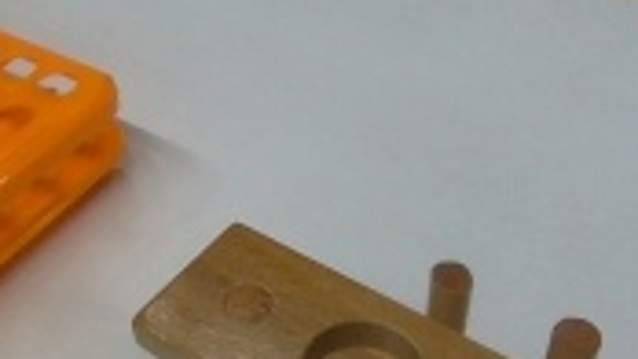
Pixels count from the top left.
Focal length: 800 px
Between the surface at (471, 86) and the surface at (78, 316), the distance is 19 cm.
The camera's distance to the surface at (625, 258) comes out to 28 cm.
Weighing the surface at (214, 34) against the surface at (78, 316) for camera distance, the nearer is the surface at (78, 316).
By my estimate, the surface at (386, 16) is 40 cm from the camera.
